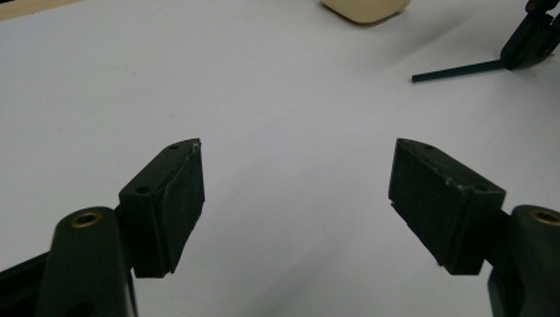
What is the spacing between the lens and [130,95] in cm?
22.8

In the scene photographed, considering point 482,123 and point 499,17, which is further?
point 499,17

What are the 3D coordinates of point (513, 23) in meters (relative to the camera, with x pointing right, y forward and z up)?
(0.255, 0.312, 0.149)

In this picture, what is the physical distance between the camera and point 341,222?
166 millimetres

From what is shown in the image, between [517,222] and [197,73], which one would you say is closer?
[517,222]

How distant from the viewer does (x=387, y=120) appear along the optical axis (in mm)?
216

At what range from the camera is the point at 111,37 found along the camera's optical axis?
27.8 centimetres

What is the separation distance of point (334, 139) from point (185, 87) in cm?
12.8

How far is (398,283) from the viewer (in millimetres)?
146

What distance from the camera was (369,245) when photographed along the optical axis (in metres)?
0.158

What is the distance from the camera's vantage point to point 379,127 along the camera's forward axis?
8.36 inches

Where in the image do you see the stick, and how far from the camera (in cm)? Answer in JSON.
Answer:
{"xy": [456, 70], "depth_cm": 25.3}

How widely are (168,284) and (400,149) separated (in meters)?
0.127

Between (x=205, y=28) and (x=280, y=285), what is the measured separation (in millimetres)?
258

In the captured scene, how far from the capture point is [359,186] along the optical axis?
0.594ft

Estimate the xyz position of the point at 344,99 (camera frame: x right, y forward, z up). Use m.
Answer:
(0.051, 0.230, 0.047)

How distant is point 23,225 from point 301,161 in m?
0.166

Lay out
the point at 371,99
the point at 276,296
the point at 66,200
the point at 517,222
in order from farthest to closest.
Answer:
1. the point at 371,99
2. the point at 66,200
3. the point at 276,296
4. the point at 517,222
